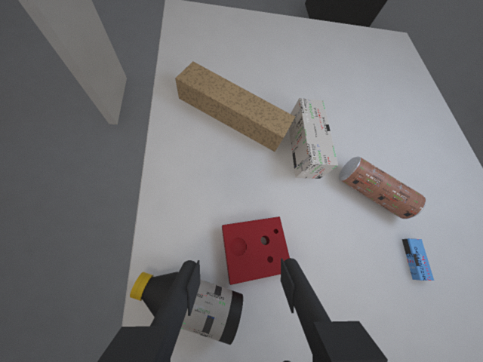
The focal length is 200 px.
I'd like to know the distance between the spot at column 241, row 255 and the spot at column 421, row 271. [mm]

301

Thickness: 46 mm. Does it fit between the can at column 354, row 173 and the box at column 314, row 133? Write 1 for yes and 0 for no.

0

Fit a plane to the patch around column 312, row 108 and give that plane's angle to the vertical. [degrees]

90

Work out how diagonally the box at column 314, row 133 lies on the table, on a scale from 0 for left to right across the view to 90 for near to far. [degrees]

89

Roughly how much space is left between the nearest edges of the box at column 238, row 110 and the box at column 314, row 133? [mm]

8

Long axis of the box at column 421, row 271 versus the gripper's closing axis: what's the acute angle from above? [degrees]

87

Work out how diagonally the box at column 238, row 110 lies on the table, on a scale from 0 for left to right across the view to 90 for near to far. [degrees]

29

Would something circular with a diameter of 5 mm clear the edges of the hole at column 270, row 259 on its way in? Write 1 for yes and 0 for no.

1

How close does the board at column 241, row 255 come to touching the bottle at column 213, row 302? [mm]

6

